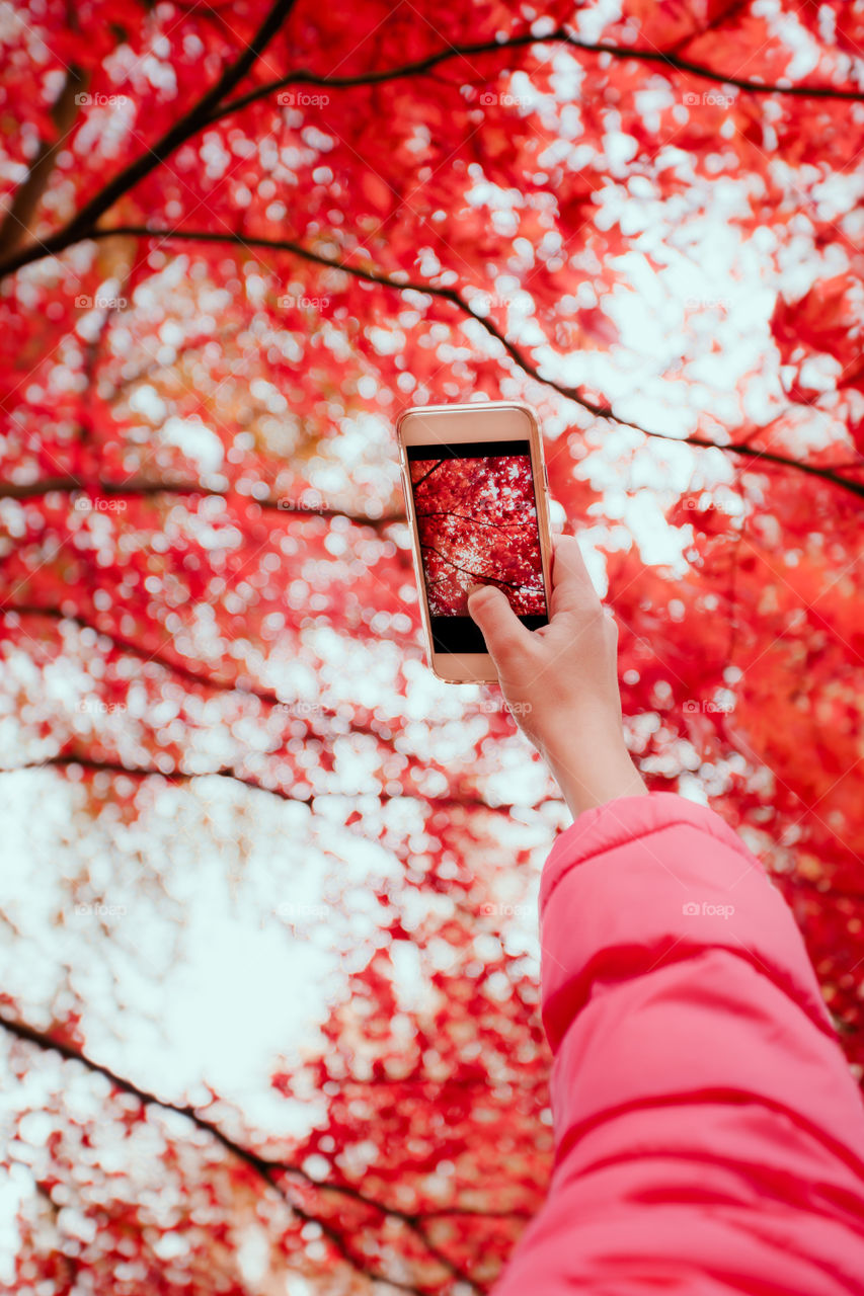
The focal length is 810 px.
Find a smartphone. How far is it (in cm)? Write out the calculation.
Position in the image: (474, 522)
Opposite edges: (476, 403), (476, 680)
Apparent span = 680 - 403 = 277 px
Physical span ~ 14.0 cm
Distance = focal length * physical span / apparent span = 810 * 14.0 / 277 = 40.9 cm
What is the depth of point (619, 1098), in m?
0.202
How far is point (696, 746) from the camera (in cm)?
47.4
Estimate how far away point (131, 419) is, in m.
0.502
